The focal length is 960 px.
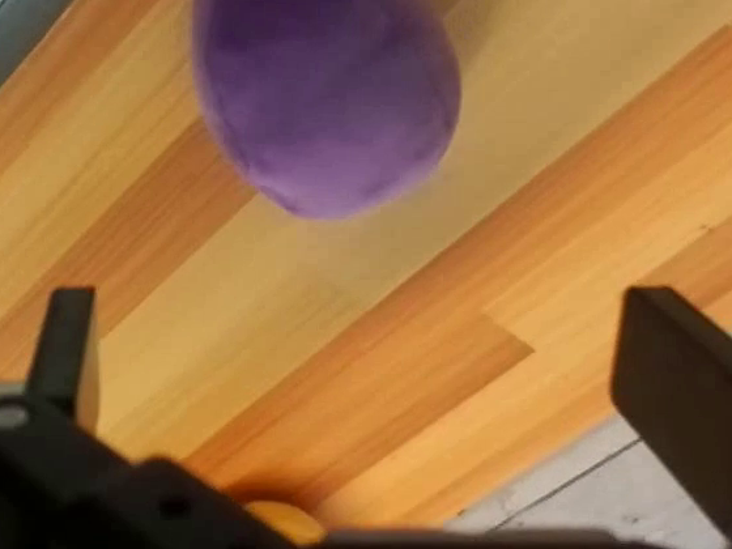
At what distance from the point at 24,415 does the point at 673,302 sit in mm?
101

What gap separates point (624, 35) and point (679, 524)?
0.18m

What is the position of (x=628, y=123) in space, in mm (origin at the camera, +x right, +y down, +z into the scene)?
(73, -43, 287)

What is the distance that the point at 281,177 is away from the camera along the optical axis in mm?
209

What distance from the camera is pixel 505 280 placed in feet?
1.04

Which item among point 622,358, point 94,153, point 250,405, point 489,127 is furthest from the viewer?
point 250,405

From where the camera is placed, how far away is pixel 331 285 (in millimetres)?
303

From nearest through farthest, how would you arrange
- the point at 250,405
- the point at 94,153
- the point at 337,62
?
the point at 337,62
the point at 94,153
the point at 250,405

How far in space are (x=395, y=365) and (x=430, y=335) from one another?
0.054ft

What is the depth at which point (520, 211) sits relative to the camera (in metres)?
0.30

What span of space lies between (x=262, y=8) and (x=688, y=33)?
130 mm

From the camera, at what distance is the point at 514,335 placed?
335 mm

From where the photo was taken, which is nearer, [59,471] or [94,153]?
[59,471]

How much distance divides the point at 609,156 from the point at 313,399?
12.4cm

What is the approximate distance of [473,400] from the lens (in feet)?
1.16

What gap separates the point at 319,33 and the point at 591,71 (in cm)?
10.4

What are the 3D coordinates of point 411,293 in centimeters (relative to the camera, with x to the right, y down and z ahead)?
(1.3, 0.6, 31.2)

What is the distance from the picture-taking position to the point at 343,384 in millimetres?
333

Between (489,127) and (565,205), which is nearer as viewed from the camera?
(489,127)

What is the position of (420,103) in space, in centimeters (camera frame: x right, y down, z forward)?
(1.1, -3.6, 20.7)

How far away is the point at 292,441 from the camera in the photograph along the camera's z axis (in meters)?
0.35

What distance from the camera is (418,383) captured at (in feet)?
1.11

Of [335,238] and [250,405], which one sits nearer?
[335,238]
